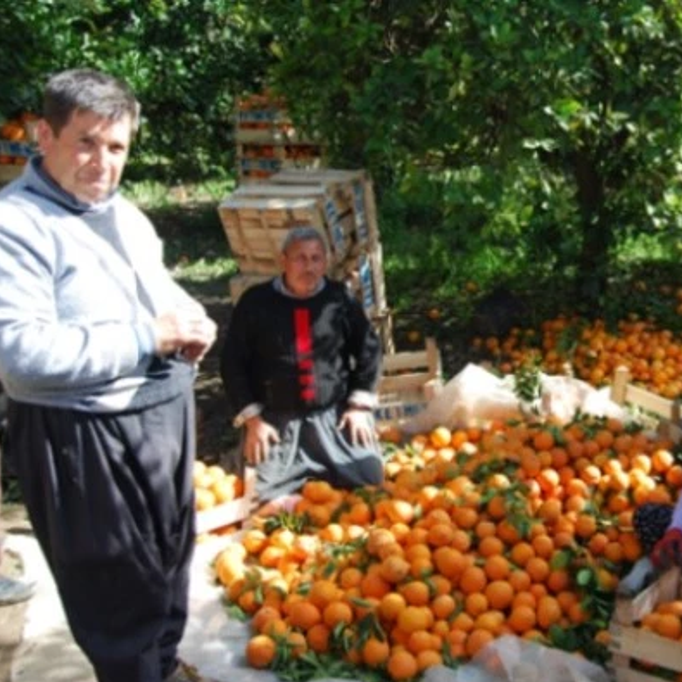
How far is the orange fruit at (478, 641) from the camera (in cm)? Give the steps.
Endpoints: (466, 654), (491, 632)
Real size ≈ 10.2 cm
Apparent size = √((491 - 466)² + (654 - 632)²) = 33 px
Focal length ≈ 1150 px
Depth = focal length · real size / apparent size = 1150 · 10.2 / 33 = 355.5 cm
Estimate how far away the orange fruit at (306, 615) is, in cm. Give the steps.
Endpoints: (288, 615), (321, 615)
Real size ≈ 10.6 cm
Apparent size = 321 - 288 = 33 px
Depth = focal length · real size / apparent size = 1150 · 10.6 / 33 = 369.4 cm
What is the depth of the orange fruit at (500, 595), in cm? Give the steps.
Endpoints: (500, 580), (500, 610)
Real size ≈ 9.7 cm
Apparent size = 610 - 580 = 30 px
Depth = focal length · real size / apparent size = 1150 · 9.7 / 30 = 371.8 cm
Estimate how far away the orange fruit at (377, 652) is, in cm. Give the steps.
Endpoints: (374, 637), (374, 667)
Real size ≈ 9.4 cm
Apparent size = 667 - 637 = 30 px
Depth = focal length · real size / apparent size = 1150 · 9.4 / 30 = 360.3 cm
